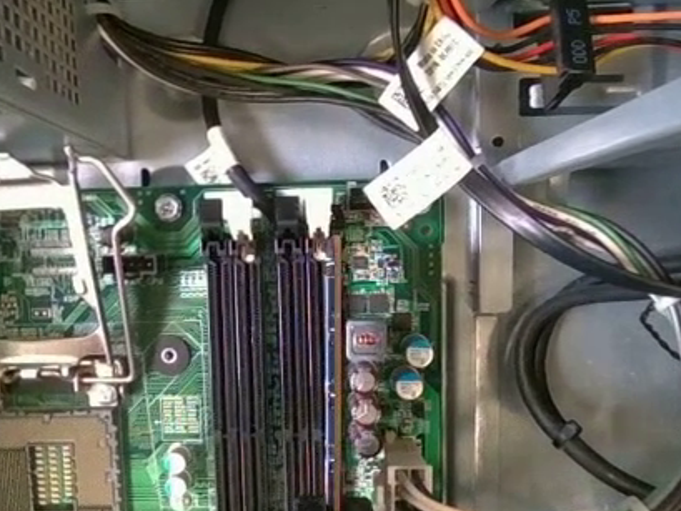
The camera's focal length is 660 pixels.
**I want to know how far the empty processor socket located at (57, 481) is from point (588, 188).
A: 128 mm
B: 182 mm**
B

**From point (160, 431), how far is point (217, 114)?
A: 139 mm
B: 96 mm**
B

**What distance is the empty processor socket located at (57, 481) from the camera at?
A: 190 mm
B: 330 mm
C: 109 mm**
A

